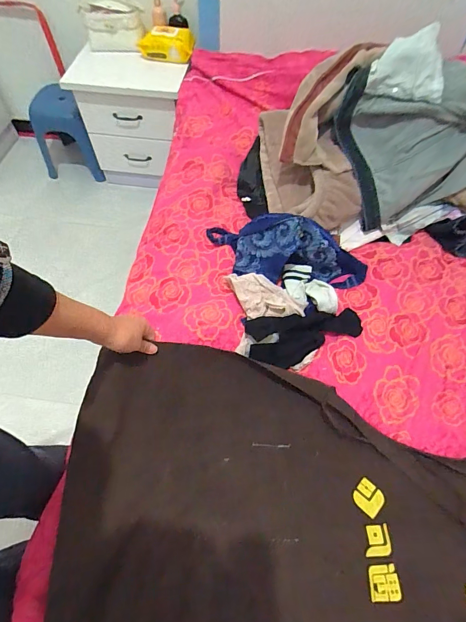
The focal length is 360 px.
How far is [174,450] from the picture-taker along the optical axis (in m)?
0.624

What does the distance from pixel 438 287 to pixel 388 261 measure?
0.429ft

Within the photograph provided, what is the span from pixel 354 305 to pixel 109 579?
2.286ft

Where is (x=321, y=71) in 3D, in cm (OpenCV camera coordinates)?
(19.8, -53.5, 79.4)

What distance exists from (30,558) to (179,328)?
45.6 centimetres

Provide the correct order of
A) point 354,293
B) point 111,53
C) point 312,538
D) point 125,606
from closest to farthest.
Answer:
point 125,606 → point 312,538 → point 354,293 → point 111,53

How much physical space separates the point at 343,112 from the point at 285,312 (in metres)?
0.510

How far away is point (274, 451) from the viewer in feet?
2.167

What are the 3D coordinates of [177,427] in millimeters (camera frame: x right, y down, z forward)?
(-98, 206, 630)

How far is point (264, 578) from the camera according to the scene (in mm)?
576

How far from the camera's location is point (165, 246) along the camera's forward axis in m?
0.903

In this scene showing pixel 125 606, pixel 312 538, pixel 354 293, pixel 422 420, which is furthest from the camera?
pixel 354 293

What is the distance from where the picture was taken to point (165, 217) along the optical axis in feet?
3.195

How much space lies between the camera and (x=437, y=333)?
797 millimetres

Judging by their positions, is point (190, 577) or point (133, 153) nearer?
point (190, 577)

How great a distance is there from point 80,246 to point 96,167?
420 millimetres

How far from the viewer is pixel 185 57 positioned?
4.379 ft

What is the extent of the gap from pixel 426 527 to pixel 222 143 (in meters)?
1.067

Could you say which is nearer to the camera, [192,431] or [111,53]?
[192,431]

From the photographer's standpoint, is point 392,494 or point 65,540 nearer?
point 65,540

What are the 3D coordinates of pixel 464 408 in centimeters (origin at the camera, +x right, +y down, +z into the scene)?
(46.4, 19.6, 71.2)

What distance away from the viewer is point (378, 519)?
61.2 cm

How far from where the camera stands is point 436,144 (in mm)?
826
